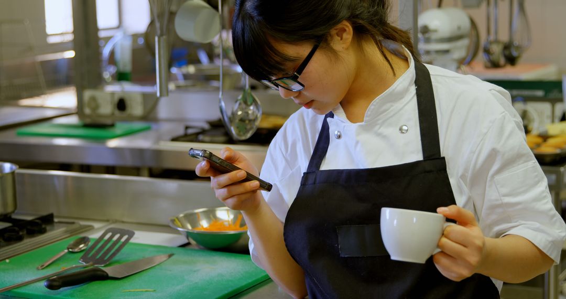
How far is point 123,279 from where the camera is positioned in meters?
1.42

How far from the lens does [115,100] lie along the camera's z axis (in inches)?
121

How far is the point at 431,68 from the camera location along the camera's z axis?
120cm

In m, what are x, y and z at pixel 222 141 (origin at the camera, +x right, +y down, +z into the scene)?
(-0.22, -0.03, 2.48)

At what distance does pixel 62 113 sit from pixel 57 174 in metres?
1.33

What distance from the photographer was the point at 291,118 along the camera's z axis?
1291mm

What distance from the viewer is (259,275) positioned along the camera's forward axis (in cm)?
144

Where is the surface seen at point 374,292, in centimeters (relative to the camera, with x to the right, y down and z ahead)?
(16, 24, 115)

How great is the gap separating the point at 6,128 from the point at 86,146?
2.13 feet

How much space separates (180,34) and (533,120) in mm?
1627

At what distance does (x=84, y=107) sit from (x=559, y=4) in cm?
423

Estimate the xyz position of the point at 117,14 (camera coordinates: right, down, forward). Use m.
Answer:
(-1.26, -1.03, 5.18)

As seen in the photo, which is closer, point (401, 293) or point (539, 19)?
point (401, 293)

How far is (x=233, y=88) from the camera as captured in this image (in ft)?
11.7

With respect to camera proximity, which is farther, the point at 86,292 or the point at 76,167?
the point at 76,167

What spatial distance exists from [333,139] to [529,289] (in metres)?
1.35

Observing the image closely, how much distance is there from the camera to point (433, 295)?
112cm

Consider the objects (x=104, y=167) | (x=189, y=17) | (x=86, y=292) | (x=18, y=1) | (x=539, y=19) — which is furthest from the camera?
(x=539, y=19)

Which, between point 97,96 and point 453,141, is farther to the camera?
point 97,96

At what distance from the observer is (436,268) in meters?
1.12

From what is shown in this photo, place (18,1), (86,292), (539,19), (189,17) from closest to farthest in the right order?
(86,292)
(189,17)
(18,1)
(539,19)

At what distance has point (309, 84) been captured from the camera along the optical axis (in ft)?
3.56

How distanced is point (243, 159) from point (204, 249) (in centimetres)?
47
